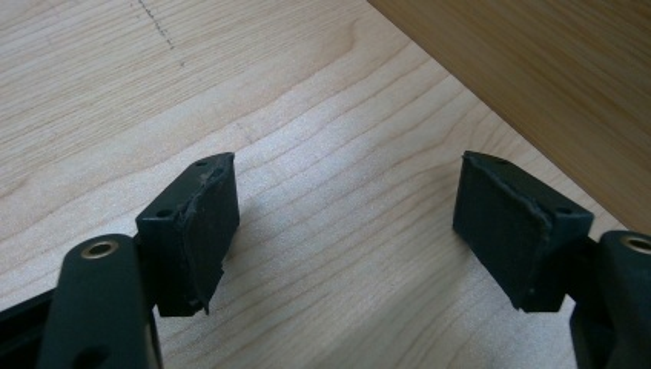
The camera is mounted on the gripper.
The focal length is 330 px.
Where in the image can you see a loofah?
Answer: Loofah not found.
